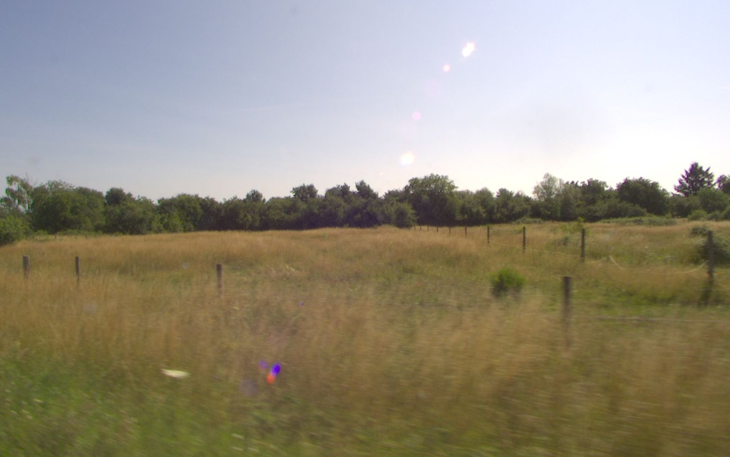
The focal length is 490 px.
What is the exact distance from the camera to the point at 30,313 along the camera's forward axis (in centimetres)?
680

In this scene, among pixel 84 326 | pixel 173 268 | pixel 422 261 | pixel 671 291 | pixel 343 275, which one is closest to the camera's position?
pixel 84 326

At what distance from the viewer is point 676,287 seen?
43.9 feet

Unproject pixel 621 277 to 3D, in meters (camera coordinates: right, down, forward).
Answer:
(7.89, 1.45, 15.67)

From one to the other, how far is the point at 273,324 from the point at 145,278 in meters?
14.6

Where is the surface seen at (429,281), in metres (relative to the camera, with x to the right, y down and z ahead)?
(2.34, 1.89, 18.18)

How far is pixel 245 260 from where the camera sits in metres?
25.9

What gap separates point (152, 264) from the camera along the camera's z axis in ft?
81.4

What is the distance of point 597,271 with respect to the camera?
57.8 feet

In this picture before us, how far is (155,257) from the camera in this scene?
91.2ft

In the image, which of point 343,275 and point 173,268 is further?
point 173,268

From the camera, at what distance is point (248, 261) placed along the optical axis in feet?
84.5

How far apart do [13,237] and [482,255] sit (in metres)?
47.4

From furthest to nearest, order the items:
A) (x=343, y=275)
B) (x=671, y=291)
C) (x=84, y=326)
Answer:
1. (x=343, y=275)
2. (x=671, y=291)
3. (x=84, y=326)

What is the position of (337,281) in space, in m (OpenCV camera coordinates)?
(-1.12, 2.05, 19.59)

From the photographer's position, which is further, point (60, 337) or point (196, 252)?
point (196, 252)

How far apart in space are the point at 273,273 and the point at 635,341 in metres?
15.8

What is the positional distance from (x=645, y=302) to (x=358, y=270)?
1021 cm

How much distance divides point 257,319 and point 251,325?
164mm

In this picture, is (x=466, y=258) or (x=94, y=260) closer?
(x=466, y=258)

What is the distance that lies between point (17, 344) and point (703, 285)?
1494 cm

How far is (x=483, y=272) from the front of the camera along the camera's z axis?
22.2 m

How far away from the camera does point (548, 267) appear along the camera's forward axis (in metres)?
21.5
